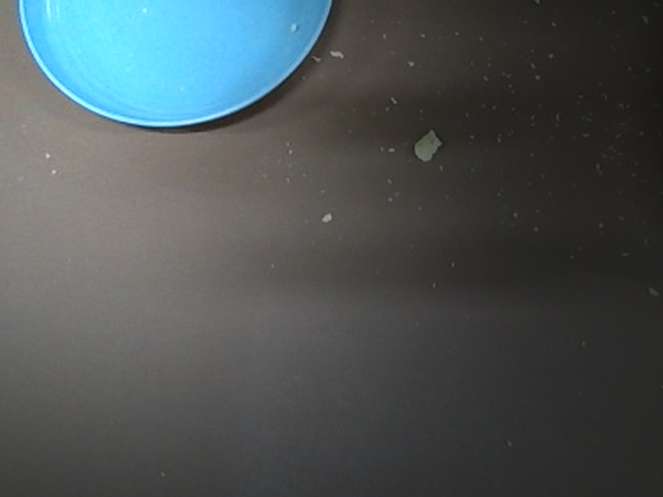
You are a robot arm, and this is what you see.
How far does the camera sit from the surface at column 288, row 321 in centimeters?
approx. 40.3 cm
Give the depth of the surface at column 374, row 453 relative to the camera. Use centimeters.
approx. 38.5 cm
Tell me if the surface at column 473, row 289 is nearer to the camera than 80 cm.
yes
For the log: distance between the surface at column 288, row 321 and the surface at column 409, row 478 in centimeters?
approx. 11.0 cm
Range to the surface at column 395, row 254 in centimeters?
approx. 40.4 cm
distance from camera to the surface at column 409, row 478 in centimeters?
approx. 38.2 cm
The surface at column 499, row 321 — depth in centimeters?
approx. 39.2 cm
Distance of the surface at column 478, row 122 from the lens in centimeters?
approx. 41.4 cm
